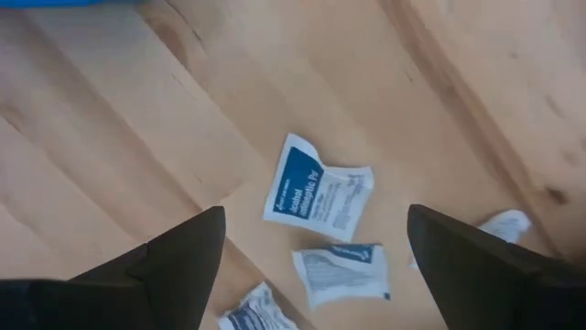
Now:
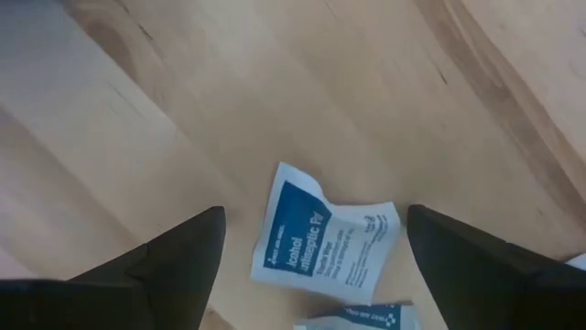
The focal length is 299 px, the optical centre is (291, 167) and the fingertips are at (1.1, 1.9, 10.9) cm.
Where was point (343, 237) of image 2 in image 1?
[332, 190]
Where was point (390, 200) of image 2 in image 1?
[368, 164]
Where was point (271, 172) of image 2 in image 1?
[281, 138]
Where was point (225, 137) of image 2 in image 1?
[250, 112]
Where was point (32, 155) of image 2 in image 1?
[111, 123]
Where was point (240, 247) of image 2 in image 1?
[255, 194]
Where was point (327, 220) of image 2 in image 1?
[321, 176]
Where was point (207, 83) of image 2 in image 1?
[238, 73]
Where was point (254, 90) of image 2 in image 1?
[271, 78]
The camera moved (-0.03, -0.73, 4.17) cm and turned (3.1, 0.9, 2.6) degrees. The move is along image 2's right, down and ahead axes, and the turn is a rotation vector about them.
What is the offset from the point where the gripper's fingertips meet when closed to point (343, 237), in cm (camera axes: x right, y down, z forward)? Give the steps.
Match in image 1: (332, 190)
Lens distortion: small
Corrected for the turn = (332, 190) rotated by (-3.1, -0.9, -2.6) degrees = (329, 204)
Disparity in y = 204 - 237 = -33 px
Pixels from centre = 204 - 167 = 37 px
Depth = (focal length * move down - pixels from centre * move ahead) / disparity = (299 * (-0.73) - 37 * 4.17) / (-33) = (-218.27 - 154.29) / (-33) = -372.56 / (-33) = 11.3 cm
Right of the camera = (x - centre x) * depth / focal length = (343 - 291) * 11.3 / 299 = 2.0 cm
Down from the camera = (y - centre y) * depth / focal length = (237 - 167) * 11.3 / 299 = 2.6 cm
Offset = (right, down, depth) - fingertips = (2.0, 2.6, 11.3) - (1.1, 1.9, 10.9) = (0.9, 0.7, 0.4) cm
Between the fingers? yes
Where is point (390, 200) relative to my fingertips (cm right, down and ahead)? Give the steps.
Match in image 1: (368, 164)
Lens distortion: small
Corrected for the turn = (368, 164) rotated by (-3.1, -0.9, -2.6) degrees = (363, 177)
Disparity in x = 363 - 390 = -27 px
Pixels from centre = 363 - 291 = 72 px
Depth = (focal length * move right - pixels from centre * move ahead) / disparity = (299 * (-0.03) - 72 * 4.17) / (-27) = (-8.97 - 300.24) / (-27) = -309.21 / (-27) = 11.5 cm
Right of the camera = (x - centre x) * depth / focal length = (390 - 291) * 11.5 / 299 = 3.8 cm
Down from the camera = (y - centre y) * depth / focal length = (200 - 167) * 11.5 / 299 = 1.3 cm
Offset = (right, down, depth) - fingertips = (3.8, 1.3, 11.5) - (1.1, 1.9, 10.9) = (2.7, -0.6, 0.6) cm
Between the fingers? maybe
